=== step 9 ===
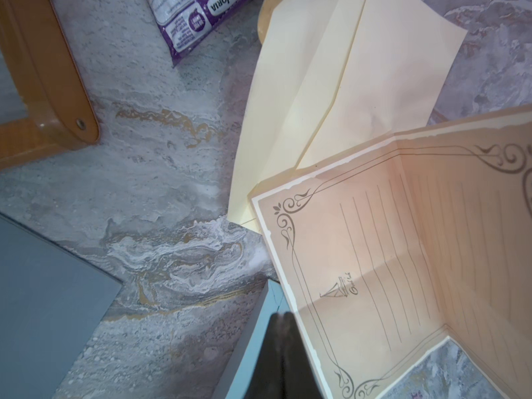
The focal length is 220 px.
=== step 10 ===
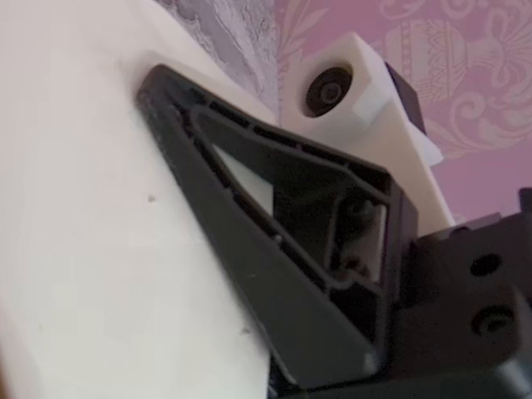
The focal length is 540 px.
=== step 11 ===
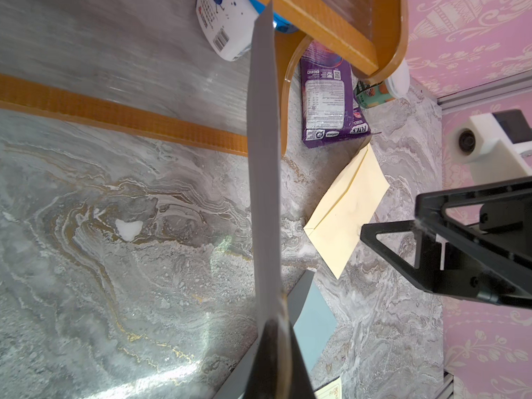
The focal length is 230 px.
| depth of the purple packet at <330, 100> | 32.6 centimetres |
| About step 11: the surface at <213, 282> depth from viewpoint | 26.0 centimetres |
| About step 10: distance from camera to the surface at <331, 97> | 22.8 centimetres |
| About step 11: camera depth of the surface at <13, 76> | 17.8 centimetres |
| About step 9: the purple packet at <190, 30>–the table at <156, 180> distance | 9.6 centimetres |
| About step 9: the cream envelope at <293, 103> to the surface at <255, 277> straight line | 12.9 centimetres |
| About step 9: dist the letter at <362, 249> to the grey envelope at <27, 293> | 23.6 centimetres |
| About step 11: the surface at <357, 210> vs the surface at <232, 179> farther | the surface at <357, 210> |
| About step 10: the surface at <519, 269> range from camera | 14.8 centimetres |
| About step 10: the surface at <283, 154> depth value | 15.8 centimetres |
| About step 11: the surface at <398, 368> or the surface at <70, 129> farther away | the surface at <398, 368> |
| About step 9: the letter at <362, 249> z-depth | 17.7 centimetres |
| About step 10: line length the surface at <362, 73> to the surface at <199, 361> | 12.5 centimetres |
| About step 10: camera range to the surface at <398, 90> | 23.4 centimetres |
